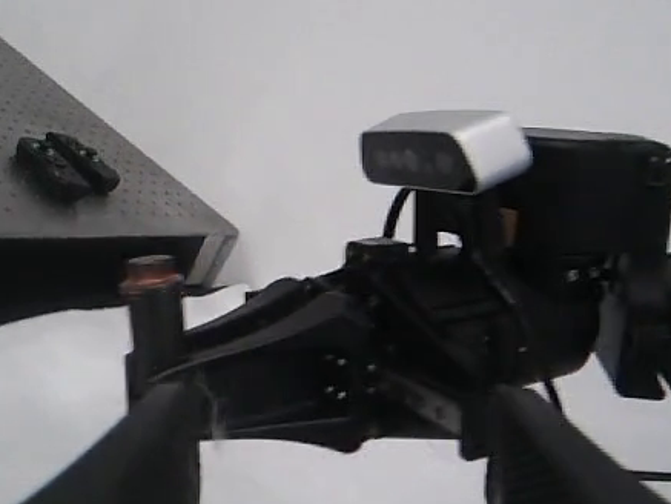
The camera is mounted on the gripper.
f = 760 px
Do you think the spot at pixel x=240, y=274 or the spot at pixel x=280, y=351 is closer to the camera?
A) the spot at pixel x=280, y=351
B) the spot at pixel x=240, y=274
A
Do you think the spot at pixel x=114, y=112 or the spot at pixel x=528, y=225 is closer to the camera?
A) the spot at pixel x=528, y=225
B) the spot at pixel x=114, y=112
A
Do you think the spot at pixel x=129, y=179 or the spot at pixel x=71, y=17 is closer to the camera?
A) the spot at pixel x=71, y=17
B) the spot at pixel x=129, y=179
B
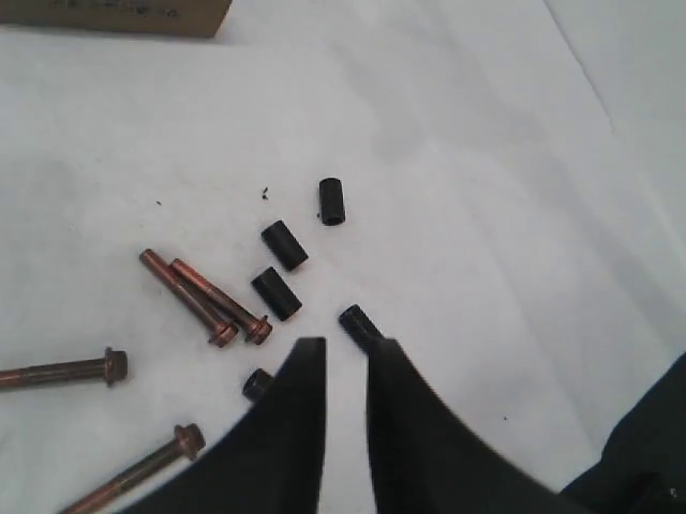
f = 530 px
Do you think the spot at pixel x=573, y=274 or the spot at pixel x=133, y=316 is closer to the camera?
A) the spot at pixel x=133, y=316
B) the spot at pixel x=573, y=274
A
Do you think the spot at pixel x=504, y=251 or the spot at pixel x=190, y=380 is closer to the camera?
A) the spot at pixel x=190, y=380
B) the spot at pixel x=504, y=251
A
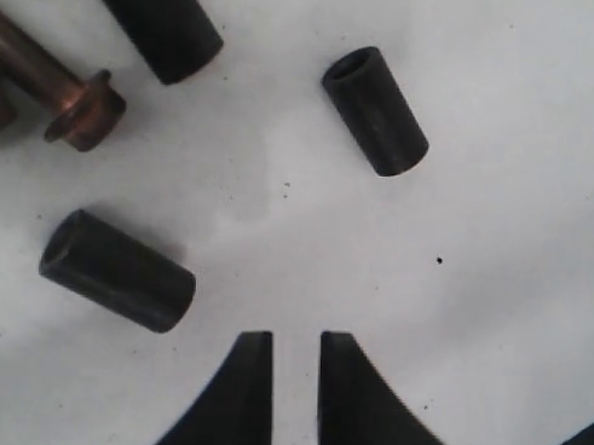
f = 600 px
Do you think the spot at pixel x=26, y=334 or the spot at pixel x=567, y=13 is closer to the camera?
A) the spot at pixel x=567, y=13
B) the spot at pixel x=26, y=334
B
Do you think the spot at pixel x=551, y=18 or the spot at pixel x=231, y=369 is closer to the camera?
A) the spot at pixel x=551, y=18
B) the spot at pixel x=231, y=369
B
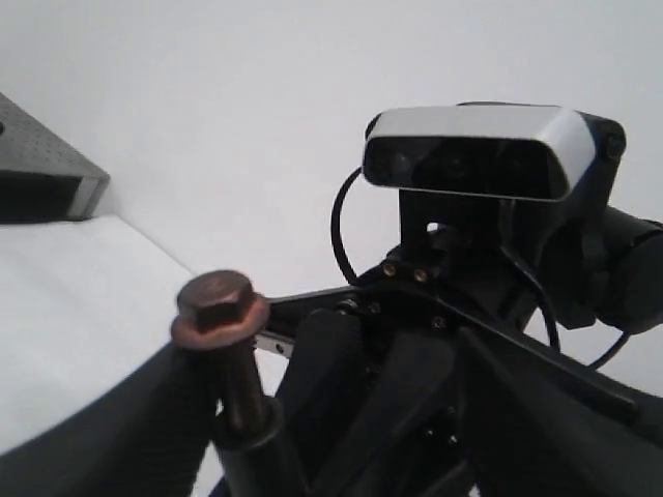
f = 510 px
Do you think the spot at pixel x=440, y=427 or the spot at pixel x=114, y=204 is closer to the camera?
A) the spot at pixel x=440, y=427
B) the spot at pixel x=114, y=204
A
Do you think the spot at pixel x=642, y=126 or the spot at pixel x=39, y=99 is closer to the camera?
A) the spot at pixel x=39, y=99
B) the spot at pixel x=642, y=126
B
